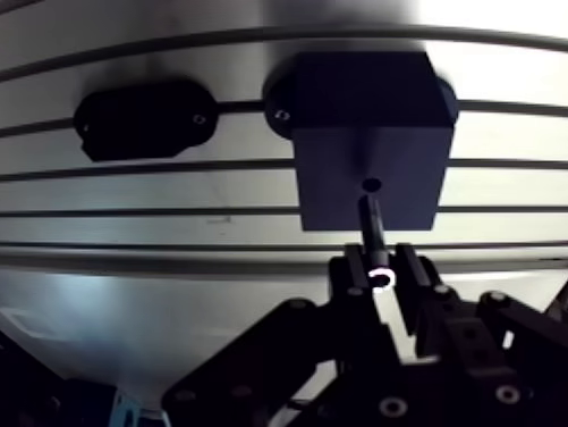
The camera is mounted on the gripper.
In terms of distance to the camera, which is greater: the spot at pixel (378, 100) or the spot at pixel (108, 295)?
the spot at pixel (108, 295)
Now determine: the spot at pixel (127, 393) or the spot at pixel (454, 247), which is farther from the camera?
the spot at pixel (127, 393)
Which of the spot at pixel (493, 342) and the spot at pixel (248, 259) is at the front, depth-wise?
the spot at pixel (493, 342)
